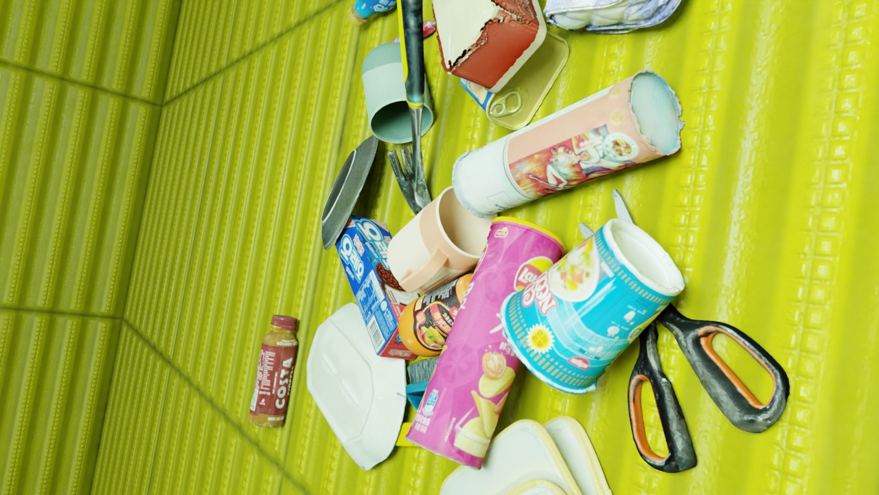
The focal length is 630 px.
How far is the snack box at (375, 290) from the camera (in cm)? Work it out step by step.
Edge pixels: (355, 216), (410, 359)
Real size across the line of sight ≈ 19.3 cm
Size in the image = √((410 − 355)² + (359 − 216)²) = 153 px
Distance = focal length × real size / size in the image = 630 × 19.3 / 153 = 79.5 cm
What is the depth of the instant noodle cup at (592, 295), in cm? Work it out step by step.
Edge pixels: (649, 235), (529, 371)
Real size across the line of sight ≈ 13.5 cm
Size in the image = √((649 − 529)² + (371 − 235)²) = 181 px
Distance = focal length × real size / size in the image = 630 × 13.5 / 181 = 47.0 cm
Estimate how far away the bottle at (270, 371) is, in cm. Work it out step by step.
Edge pixels: (284, 315), (265, 426)
Real size across the line of sight ≈ 18.2 cm
Size in the image = √((284 − 265)² + (426 − 315)²) = 113 px
Distance = focal length × real size / size in the image = 630 × 18.2 / 113 = 101.5 cm
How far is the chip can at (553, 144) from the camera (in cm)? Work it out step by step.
Edge pixels: (451, 183), (680, 104)
Real size across the line of sight ≈ 21.7 cm
Size in the image = √((680 − 451)² + (183 − 104)²) = 242 px
Distance = focal length × real size / size in the image = 630 × 21.7 / 242 = 56.5 cm
